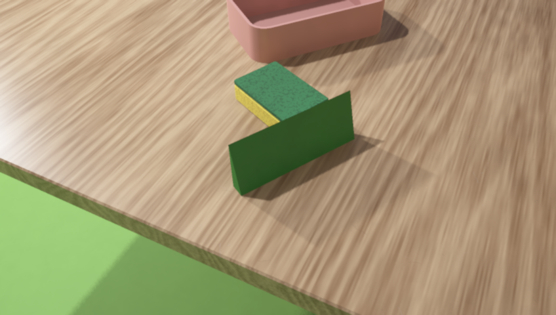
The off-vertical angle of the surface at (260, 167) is 16°.
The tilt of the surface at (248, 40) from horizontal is 90°.
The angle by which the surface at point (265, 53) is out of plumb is 0°.
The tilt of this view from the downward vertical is 45°.
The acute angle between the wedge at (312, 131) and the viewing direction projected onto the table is 57°.
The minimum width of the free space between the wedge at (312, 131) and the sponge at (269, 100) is 24 mm.
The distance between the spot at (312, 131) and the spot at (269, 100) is 73 mm.
